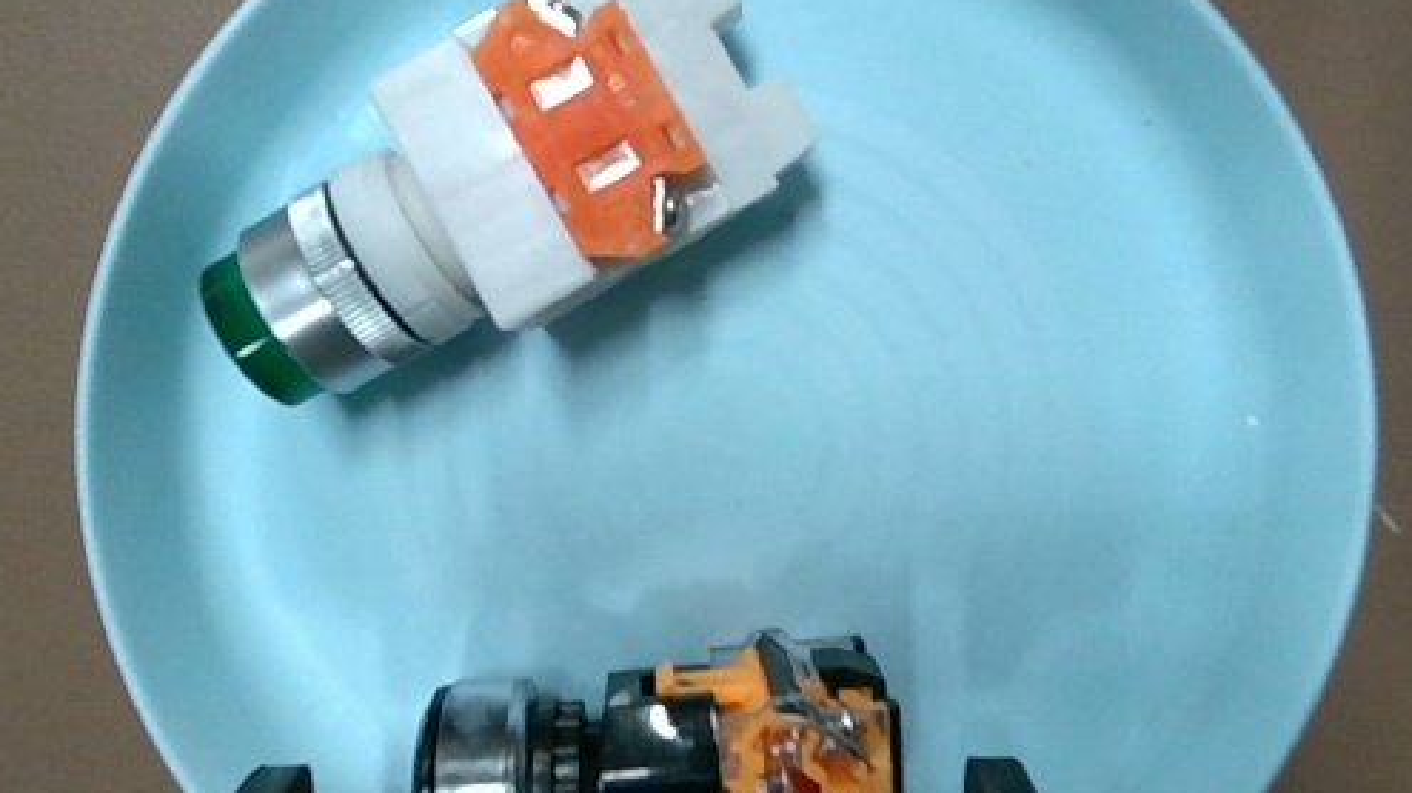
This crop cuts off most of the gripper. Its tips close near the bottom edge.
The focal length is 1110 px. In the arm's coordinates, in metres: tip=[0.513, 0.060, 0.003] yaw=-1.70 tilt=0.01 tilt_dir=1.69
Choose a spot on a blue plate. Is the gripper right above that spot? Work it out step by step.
Blue plate: pixel (1008, 400)
Going straight down, the gripper lands at: (648, 786)
Offset right in the image ≈ 0.055 m
Offset up in the image ≈ 0.056 m
Image right, in the arm's axes = (cos(yaw), sin(yaw)) = (cos(-1.70), sin(-1.70)) = (-0.129, -0.992)
Image up, in the arm's axes = (-sin(yaw), cos(yaw)) = (0.992, -0.129)
Move = offset right * image right + offset up * image up = 0.055 * (-0.129, -0.992) + 0.056 * (0.992, -0.129) = (0.048, -0.062) m
Target = tip + move = (0.513, 0.060) + (0.048, -0.062) = (0.561, -0.002) m
Distance to move = sqrt(0.048^2 + (-0.062)^2) = 0.078 m
Lined up (within 0.02 m)? 0.078 >= 0.02, so no
